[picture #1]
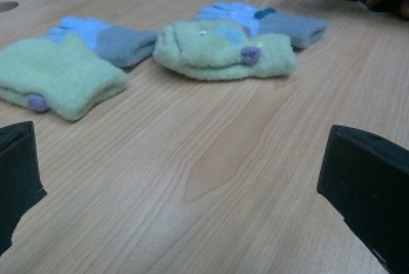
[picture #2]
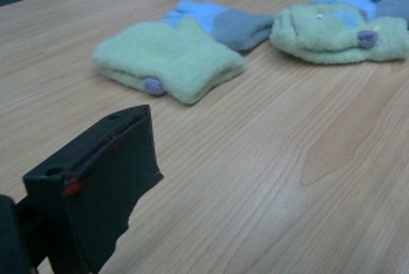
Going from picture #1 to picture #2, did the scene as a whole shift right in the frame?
yes
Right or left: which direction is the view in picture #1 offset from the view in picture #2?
right
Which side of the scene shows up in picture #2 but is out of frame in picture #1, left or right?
left
